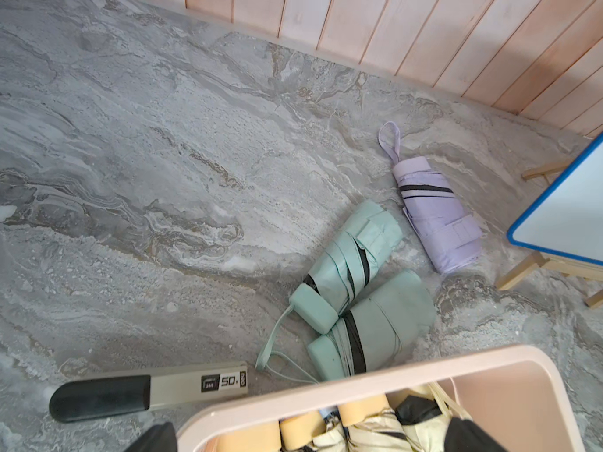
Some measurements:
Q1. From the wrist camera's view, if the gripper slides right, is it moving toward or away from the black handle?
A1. away from

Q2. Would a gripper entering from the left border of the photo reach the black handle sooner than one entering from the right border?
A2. yes

